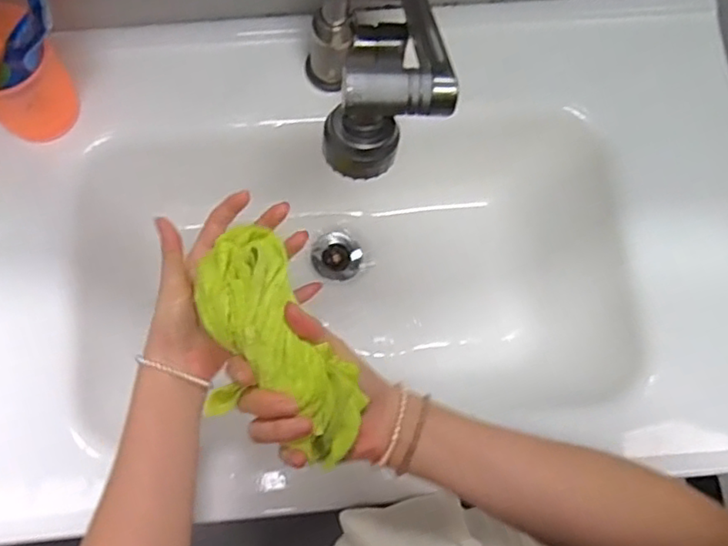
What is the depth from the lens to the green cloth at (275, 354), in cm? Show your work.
Edges: (213, 244), (341, 462)
Actual size parallel to the image plane ≈ 16.4 cm
Size in the image = √((341 − 213)² + (462 − 244)²) = 253 px
Focal length ≈ 610 px
Distance from the camera = focal length × actual size / size in the image = 610 × 16.4 / 253 = 39.5 cm
